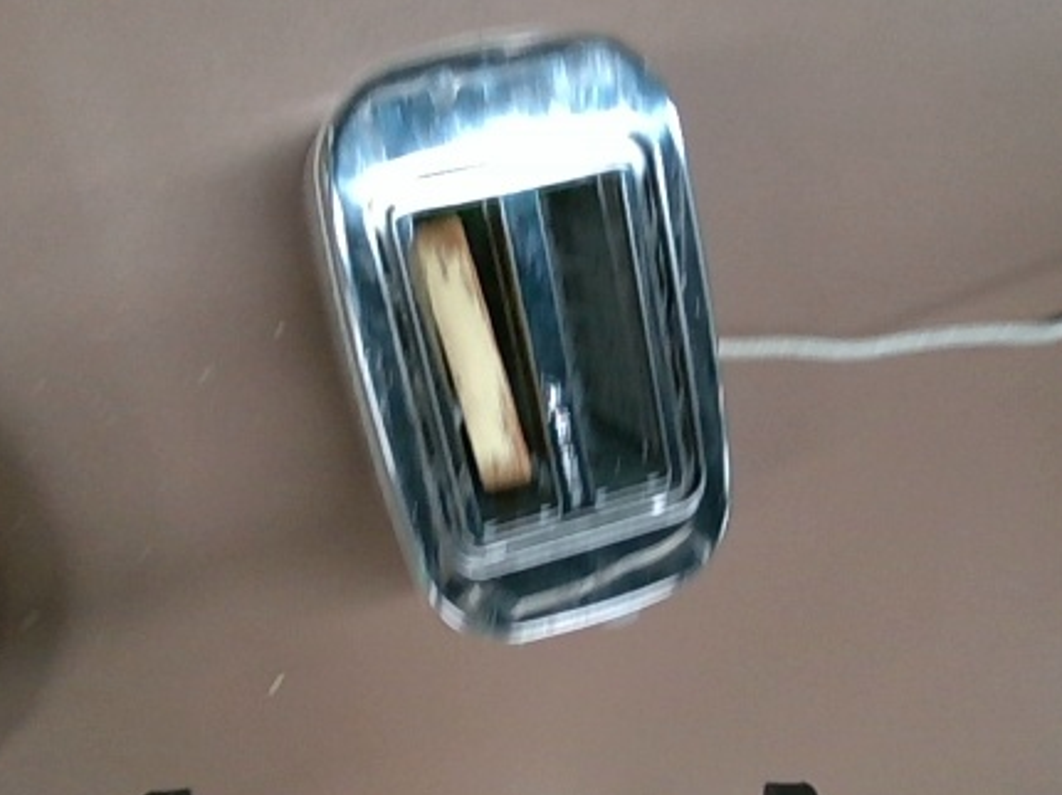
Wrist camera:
In the real world, the longest dimension of the toaster is about 25 centimetres.
For the toaster, the width is 16 centimetres.
The camera is separated from the toaster by 42 centimetres.
The bread sits 39 centimetres from the camera.
